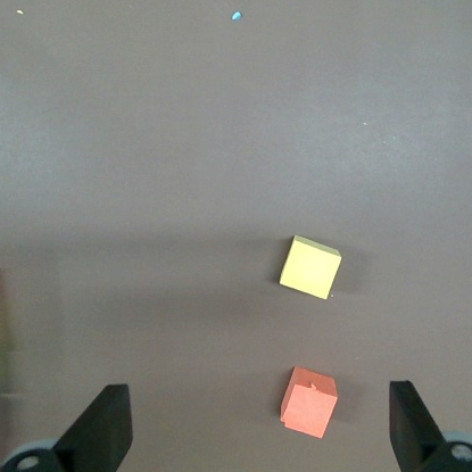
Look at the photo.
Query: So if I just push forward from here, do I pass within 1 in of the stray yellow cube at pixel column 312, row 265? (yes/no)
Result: No.
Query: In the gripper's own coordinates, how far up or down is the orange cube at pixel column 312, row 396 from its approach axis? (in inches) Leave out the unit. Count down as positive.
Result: 8.1
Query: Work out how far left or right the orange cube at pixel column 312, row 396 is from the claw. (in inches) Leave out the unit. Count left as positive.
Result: -1.7
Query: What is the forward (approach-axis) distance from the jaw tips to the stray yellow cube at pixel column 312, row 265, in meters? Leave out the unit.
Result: 0.386
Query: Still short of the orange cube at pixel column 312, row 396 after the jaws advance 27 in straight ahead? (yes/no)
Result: No.
